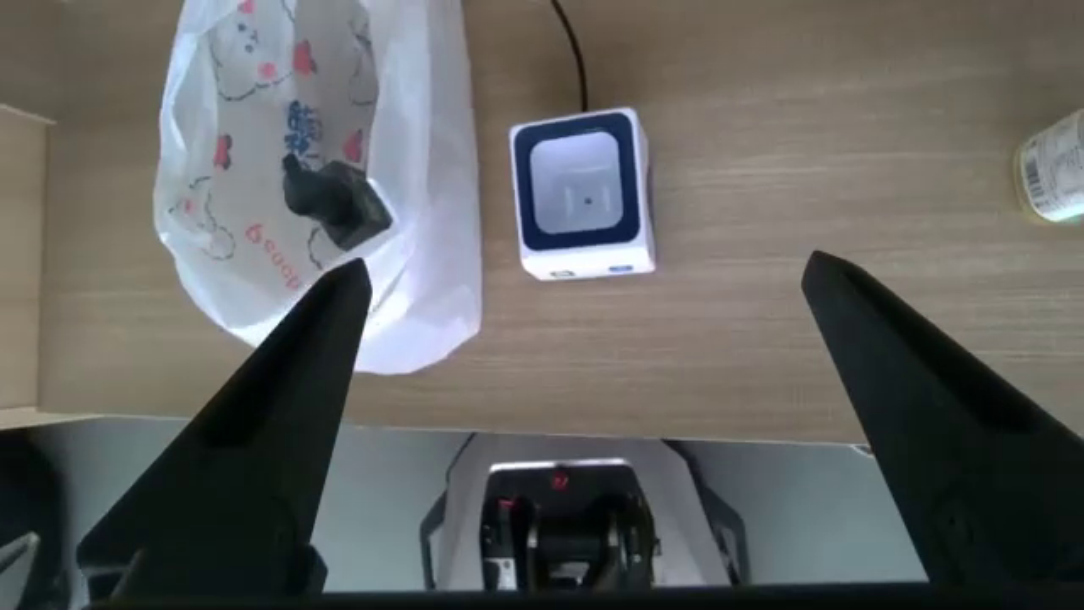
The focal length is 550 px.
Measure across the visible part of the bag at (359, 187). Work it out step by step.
Actual size ≈ 24.6 cm
Endpoints: (154, 187), (476, 187)
Apparent size = 476 - 154 = 322 px
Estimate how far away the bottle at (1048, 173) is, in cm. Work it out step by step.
Actual size ≈ 5.7 cm
Endpoints: (1048, 129), (1048, 222)
Apparent size = 222 - 129 = 93 px
Depth = focal length · actual size / apparent size = 550 · 5.7 / 93 = 33.7 cm
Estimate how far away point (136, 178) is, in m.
0.577
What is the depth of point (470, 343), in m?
0.450
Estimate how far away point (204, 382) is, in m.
0.528
